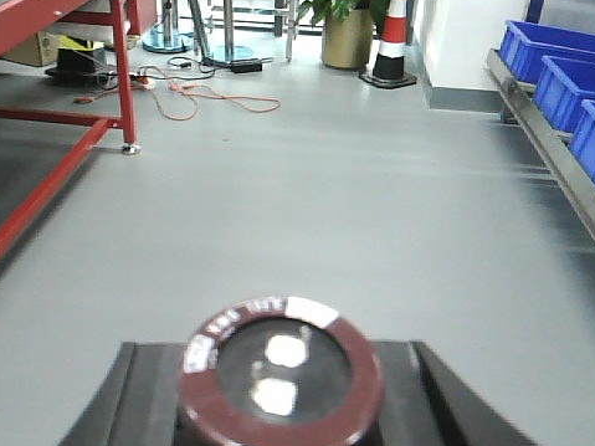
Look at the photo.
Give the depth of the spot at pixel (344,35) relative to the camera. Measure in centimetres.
About 333.1 cm from the camera.
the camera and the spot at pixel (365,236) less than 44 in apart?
no
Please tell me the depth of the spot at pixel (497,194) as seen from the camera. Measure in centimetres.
The spot at pixel (497,194) sits about 235.0 cm away.
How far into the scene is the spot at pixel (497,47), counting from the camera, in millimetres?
About 2843 mm.
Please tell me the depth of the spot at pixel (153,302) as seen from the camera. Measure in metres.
Maybe 1.729 m.
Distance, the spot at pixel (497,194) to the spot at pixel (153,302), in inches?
Somewhere around 53.2 in.
